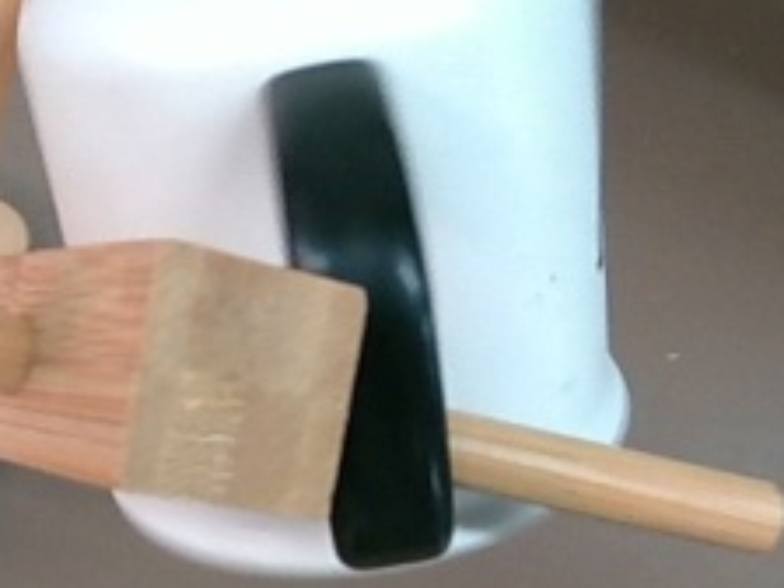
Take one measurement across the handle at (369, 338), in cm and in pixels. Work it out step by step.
Real span ~ 5.9 cm
Edges: (325, 66), (405, 560)
Span in the image = sqrt((405 - 325)**2 + (560 - 66)**2) = 500 px
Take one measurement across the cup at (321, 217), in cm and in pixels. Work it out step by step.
Real span ~ 7.4 cm
Edges: (64, 234), (598, 199)
Span in the image = sqrt((598 - 64)**2 + (234 - 199)**2) = 535 px
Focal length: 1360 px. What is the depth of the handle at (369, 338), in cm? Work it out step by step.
Depth = focal length * real span / span in the image = 1360 * 5.9 / 500 = 16.0 cm
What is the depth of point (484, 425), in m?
0.173
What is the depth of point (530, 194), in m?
0.176
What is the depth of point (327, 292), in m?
0.139
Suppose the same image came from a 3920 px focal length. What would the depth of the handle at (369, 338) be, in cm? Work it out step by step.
Depth = focal length * real span / span in the image = 3920 * 5.9 / 500 = 46.3 cm
